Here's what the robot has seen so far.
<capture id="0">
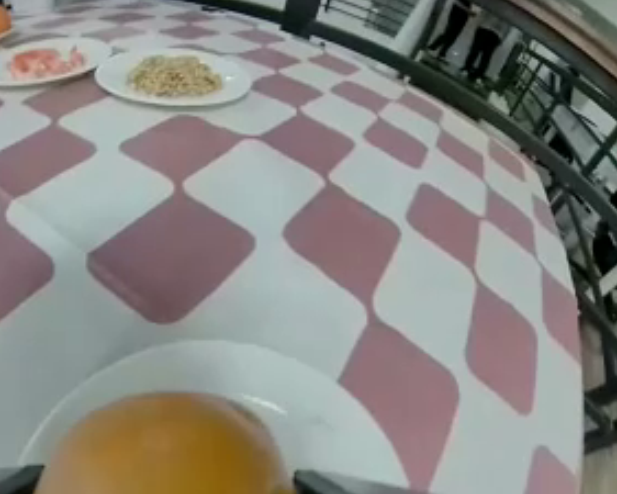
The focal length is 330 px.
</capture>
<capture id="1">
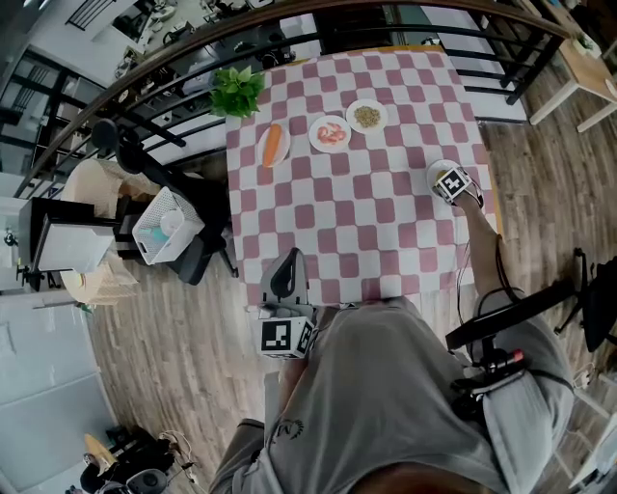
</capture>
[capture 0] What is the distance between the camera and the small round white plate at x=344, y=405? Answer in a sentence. The depth of the small round white plate at x=344, y=405 is 5.3 inches.
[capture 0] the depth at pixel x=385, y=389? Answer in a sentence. The photo places pixel x=385, y=389 at a depth of 6.3 inches.
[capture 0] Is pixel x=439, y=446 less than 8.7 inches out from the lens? Yes
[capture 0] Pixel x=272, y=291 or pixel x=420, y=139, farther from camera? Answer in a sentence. Of pixel x=272, y=291 and pixel x=420, y=139, the more distant from the viewpoint is pixel x=420, y=139.
